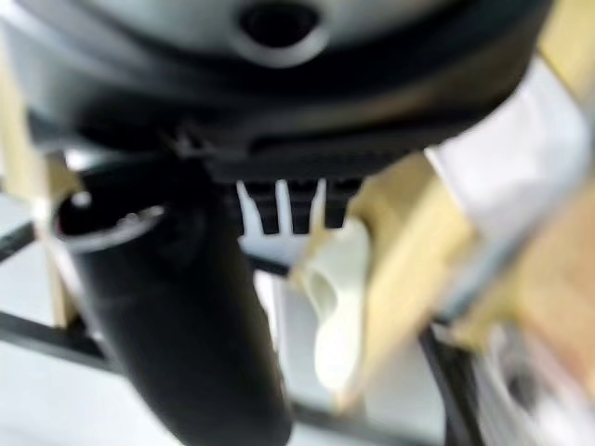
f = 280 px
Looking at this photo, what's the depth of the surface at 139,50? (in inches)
1.5 in
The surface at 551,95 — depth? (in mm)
177 mm
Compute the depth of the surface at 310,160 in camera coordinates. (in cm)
6.1 cm
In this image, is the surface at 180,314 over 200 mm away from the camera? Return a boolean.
false
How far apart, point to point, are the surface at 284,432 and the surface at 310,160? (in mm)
106 mm
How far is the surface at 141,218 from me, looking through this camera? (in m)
0.060 m
